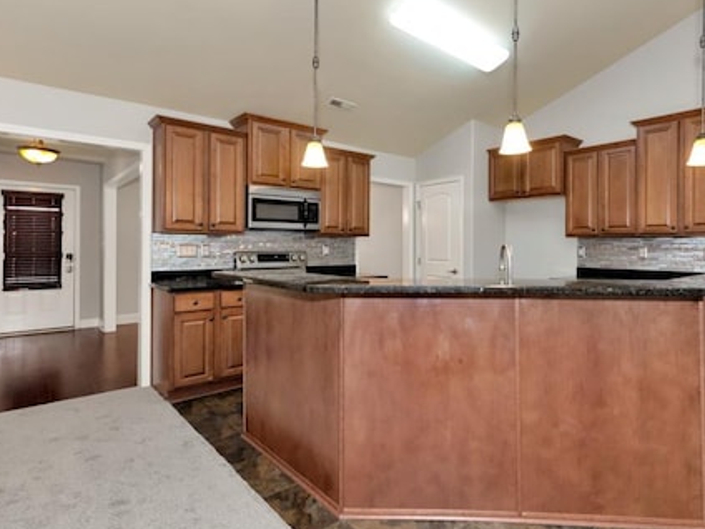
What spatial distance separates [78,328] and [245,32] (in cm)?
541

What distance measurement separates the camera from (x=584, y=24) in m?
3.45

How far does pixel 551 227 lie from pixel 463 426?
347 centimetres

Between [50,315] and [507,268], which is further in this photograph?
[50,315]

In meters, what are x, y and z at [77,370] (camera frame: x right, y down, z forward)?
(-2.59, 1.00, 4.77)

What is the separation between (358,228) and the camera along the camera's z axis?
16.3ft

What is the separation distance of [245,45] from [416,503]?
3255mm

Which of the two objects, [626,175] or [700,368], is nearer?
[700,368]

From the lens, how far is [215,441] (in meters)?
3.02

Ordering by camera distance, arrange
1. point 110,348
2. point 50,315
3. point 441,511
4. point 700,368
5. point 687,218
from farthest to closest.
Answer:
point 50,315 > point 110,348 > point 687,218 > point 441,511 > point 700,368

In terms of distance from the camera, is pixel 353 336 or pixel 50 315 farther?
pixel 50 315

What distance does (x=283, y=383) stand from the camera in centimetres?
253

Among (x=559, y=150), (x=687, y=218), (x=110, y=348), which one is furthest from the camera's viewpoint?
(x=110, y=348)

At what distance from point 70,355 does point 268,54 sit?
4.01 metres

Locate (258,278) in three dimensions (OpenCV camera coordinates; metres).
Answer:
(-0.48, 0.07, 2.51)

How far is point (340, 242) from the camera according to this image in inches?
206

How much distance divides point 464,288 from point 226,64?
2849 mm

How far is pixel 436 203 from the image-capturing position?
544cm

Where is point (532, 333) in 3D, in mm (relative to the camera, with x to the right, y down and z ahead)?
(801, 301, 1865)

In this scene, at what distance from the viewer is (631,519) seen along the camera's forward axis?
5.95ft

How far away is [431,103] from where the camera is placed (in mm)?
4503

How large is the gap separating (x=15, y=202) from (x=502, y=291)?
695 cm

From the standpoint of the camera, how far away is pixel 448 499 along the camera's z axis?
2.00 metres
